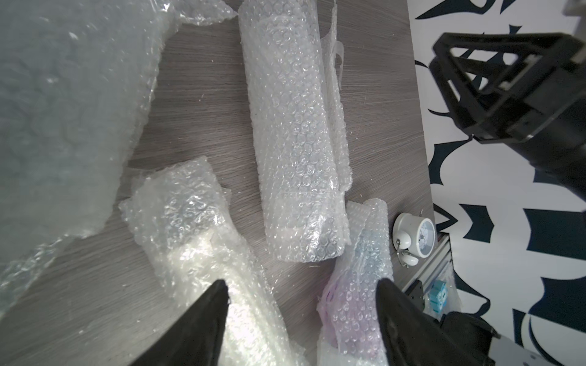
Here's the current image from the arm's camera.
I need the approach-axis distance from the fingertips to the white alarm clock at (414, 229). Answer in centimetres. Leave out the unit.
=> 25.0
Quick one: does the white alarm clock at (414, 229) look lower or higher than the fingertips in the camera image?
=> higher
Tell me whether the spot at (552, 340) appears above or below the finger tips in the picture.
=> below
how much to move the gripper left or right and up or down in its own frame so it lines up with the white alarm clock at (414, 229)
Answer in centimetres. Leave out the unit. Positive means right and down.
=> 22.5, 18.0
